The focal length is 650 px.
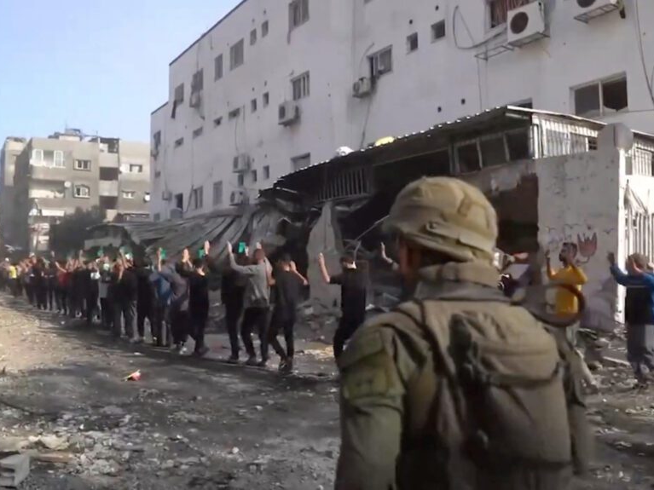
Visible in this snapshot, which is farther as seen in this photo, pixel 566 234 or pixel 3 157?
pixel 3 157

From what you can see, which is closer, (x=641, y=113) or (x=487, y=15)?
(x=641, y=113)

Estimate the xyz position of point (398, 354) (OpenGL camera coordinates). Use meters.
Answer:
(0.16, -0.24, -1.44)

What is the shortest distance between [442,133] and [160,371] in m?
7.52

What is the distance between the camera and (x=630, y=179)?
1114 cm

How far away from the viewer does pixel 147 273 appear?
38.2 ft

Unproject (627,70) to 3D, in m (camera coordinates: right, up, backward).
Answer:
(5.98, 3.48, -13.12)

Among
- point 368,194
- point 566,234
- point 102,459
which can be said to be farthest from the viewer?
point 368,194

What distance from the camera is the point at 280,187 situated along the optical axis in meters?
18.7

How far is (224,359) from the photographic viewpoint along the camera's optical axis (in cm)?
997

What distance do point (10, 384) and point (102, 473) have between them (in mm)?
3978

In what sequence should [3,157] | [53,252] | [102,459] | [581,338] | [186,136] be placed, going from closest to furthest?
1. [102,459]
2. [581,338]
3. [186,136]
4. [53,252]
5. [3,157]

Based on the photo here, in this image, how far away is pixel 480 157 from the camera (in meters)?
12.8

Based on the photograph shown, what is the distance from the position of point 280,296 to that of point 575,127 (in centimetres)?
694

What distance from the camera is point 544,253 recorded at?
38.7ft

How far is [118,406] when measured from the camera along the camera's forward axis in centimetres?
653

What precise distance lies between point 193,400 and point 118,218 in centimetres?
4114

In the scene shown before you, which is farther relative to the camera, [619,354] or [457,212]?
[619,354]

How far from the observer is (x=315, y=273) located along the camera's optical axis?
1593 centimetres

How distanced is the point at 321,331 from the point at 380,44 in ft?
34.3

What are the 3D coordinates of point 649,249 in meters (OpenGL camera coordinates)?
(5.61, -0.07, -11.49)

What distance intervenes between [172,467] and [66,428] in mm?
1564

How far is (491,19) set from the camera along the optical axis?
16.0 m
